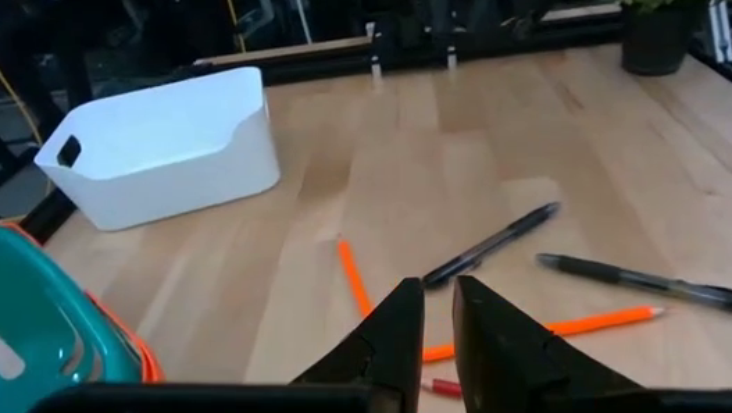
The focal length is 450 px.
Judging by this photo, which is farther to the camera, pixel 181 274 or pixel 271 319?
pixel 181 274

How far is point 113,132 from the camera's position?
0.50 meters

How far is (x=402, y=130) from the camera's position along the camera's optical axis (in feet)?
1.65

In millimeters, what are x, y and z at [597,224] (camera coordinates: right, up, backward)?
(178, -14, -331)

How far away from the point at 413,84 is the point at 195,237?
0.34 meters

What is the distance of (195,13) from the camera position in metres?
2.12

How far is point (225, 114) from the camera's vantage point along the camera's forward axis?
0.51 metres

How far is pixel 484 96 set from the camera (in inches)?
21.17

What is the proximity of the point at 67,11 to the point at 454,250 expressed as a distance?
2575 millimetres

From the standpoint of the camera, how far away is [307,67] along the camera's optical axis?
67.1 centimetres

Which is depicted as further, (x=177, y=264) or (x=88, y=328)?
(x=177, y=264)

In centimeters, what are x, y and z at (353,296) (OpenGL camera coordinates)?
(-0.8, -6.4, -31.8)

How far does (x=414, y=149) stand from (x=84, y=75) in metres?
2.44

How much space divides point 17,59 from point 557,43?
2.54 m

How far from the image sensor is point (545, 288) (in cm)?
29.2

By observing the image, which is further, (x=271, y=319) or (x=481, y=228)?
(x=481, y=228)

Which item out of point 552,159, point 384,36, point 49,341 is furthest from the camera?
point 384,36

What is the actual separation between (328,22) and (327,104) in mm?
445

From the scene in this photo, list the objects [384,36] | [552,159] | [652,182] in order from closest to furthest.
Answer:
[652,182], [552,159], [384,36]

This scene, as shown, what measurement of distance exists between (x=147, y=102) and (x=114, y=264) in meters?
0.19

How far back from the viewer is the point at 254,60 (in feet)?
2.40

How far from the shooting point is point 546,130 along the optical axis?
1.491ft

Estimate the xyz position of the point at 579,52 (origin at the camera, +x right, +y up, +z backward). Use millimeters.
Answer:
(294, 212, -600)
